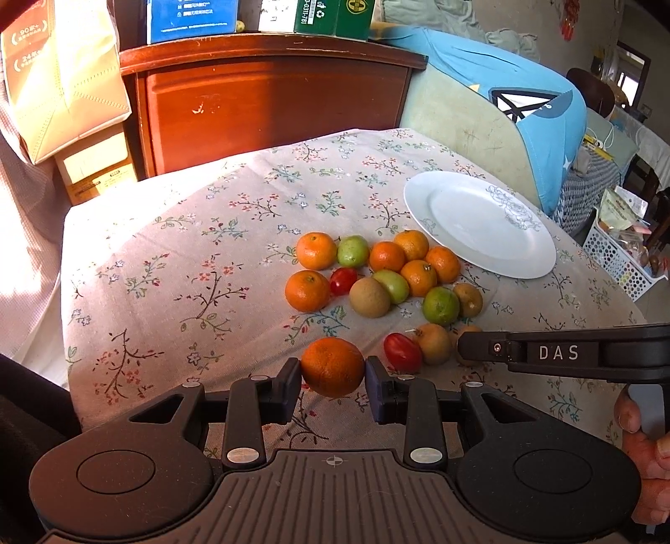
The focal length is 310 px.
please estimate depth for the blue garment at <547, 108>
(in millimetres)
319 mm.
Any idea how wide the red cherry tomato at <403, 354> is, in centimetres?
2.1 cm.
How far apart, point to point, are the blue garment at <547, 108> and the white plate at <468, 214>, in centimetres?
22.6 cm.
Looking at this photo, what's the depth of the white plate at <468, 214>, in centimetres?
35.4 cm.
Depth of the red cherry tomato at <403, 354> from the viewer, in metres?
0.194 m.
